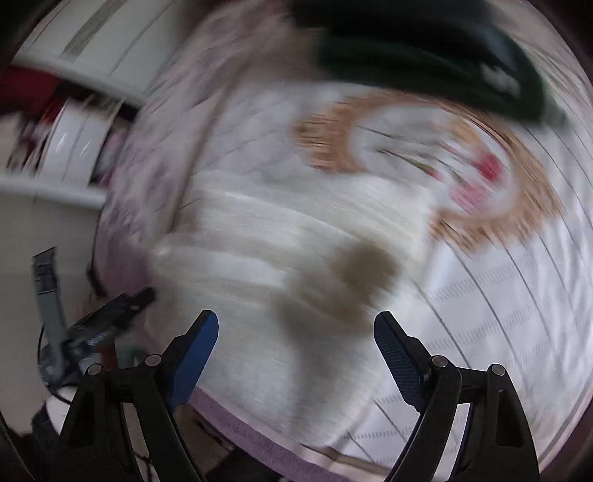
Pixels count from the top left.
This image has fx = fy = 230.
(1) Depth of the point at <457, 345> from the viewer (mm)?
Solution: About 119 mm.
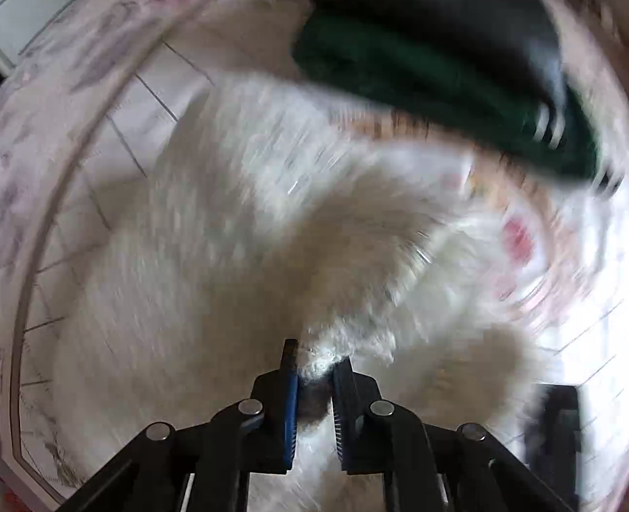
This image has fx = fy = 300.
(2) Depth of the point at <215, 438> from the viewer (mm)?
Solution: About 58 mm.
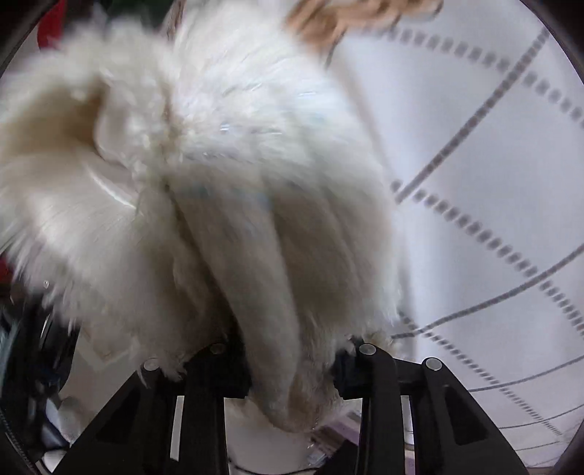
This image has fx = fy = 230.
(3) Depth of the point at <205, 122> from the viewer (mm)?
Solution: About 66 mm.
